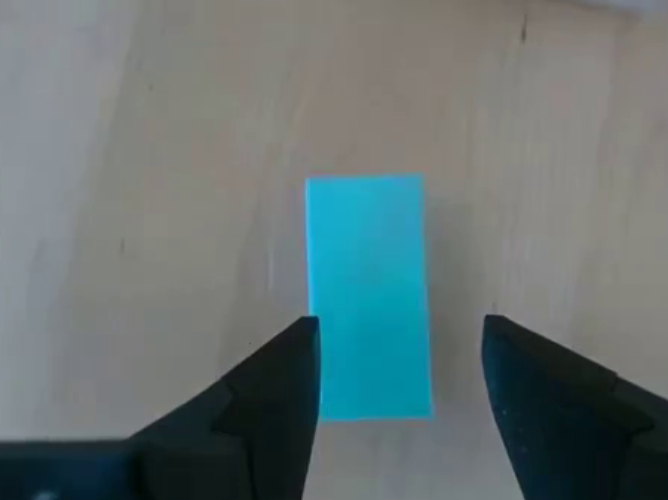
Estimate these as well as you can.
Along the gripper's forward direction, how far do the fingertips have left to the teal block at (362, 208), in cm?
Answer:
1.9
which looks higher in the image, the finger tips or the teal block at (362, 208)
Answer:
The teal block at (362, 208)
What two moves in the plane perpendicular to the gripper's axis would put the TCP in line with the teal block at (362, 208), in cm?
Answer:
left 0.8 / up 2.8
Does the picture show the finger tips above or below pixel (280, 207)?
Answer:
Below
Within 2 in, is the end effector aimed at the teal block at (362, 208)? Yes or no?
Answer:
Yes
